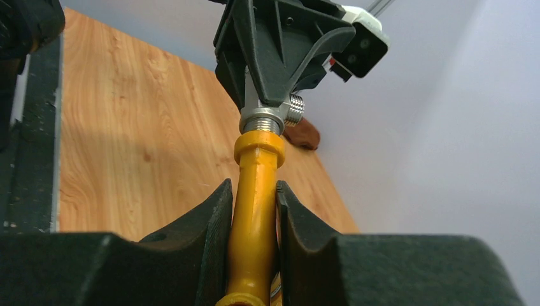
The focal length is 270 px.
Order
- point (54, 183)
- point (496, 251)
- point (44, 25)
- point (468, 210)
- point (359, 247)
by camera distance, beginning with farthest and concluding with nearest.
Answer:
1. point (468, 210)
2. point (496, 251)
3. point (54, 183)
4. point (44, 25)
5. point (359, 247)

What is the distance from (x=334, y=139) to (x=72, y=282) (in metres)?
0.883

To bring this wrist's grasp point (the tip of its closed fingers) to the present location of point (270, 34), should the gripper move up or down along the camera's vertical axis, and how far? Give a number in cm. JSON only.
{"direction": "up", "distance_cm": 9.8}

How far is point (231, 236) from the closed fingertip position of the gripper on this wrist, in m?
0.042

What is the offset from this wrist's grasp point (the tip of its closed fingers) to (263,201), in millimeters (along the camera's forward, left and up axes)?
(-29, -4, -3)

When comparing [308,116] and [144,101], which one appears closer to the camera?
[144,101]

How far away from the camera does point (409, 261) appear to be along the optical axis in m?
0.032

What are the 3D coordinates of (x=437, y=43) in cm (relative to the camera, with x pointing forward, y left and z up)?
(71.6, -45.0, 28.6)

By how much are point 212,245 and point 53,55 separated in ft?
1.707

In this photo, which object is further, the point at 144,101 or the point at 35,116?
the point at 144,101

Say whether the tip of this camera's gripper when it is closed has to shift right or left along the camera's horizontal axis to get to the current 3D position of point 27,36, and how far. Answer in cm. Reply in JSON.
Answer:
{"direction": "left", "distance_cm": 23.0}

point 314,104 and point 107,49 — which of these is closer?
point 107,49

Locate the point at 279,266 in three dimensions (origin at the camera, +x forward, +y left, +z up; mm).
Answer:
(111, -5, -47)

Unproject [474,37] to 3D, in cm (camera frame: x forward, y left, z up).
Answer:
(66.4, -50.8, 28.0)

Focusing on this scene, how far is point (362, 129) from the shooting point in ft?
2.699

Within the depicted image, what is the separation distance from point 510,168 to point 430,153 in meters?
0.155

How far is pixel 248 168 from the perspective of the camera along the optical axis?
0.132m

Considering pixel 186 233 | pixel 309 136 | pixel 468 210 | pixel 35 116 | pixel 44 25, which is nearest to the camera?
pixel 186 233

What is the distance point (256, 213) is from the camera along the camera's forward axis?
0.116 m

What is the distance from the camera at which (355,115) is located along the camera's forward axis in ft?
2.768

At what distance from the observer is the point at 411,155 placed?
71.9 cm

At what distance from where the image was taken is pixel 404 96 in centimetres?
75.5

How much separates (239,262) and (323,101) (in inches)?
34.26

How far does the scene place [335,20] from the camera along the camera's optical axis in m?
0.211

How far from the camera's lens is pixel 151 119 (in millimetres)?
493

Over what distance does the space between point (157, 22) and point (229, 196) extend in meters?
0.643

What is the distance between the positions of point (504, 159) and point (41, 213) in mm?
820
